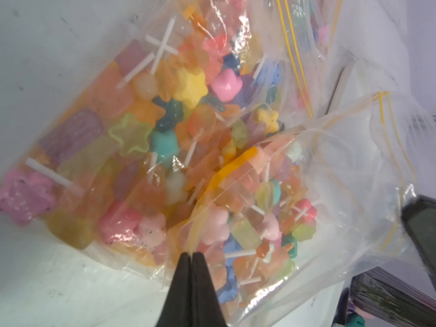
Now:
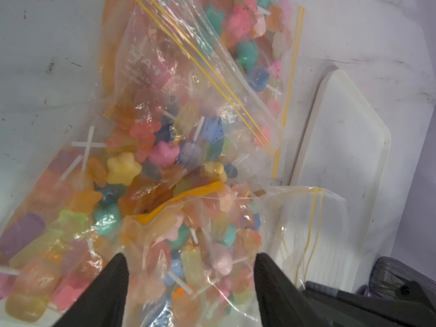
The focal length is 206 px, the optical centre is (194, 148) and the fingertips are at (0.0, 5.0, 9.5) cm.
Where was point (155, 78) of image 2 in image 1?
out of view
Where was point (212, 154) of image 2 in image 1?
[267, 98]
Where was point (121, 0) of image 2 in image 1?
out of view
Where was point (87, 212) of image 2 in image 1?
[151, 124]
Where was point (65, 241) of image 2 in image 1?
[122, 156]
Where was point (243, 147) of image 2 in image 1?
[290, 103]
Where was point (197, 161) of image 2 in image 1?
[254, 102]
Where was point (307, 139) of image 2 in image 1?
[333, 107]
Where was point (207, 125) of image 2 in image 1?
[267, 66]
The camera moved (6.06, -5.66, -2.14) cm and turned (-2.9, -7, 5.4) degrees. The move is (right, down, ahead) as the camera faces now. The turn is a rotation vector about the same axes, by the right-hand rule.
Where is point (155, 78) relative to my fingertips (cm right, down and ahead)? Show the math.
Match in image 1: out of view, so can't triangulate
Estimated depth ≈ 14.8 cm
Right of the camera ≈ -2.8 cm
Down from the camera ≈ -4.7 cm
Offset = (right, down, depth) − fingertips = (-2.8, -4.7, 14.8) − (0.0, 5.0, 9.5) = (-2.8, -9.7, 5.3) cm
Between the fingers? no
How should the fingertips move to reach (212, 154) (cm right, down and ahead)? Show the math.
Match in image 1: (267, 98)
Lens distortion: small
Corrected for the turn = (267, 98) rotated by (2.9, 7, -5.4) degrees = (292, 75)
Disparity in x = 292 − 212 = 80 px
Pixels from centre = 292 − 194 = 98 px
Depth = (focal length × move right − pixels from centre × move ahead) / disparity = (206 × 6.06 − 98 × (-2.14)) / 80 = (1248.36 − (-209.72)) / 80 = 1458.08 / 80 = 18.2 cm
Right of the camera = (x − centre x) × depth / focal length = (212 − 194) × 18.2 / 206 = 1.6 cm
Down from the camera = (y − centre y) × depth / focal length = (154 − 148) × 18.2 / 206 = 0.5 cm
Offset = (right, down, depth) − fingertips = (1.6, 0.5, 18.2) − (0.0, 5.0, 9.5) = (1.6, -4.5, 8.7) cm
Between the fingers? no
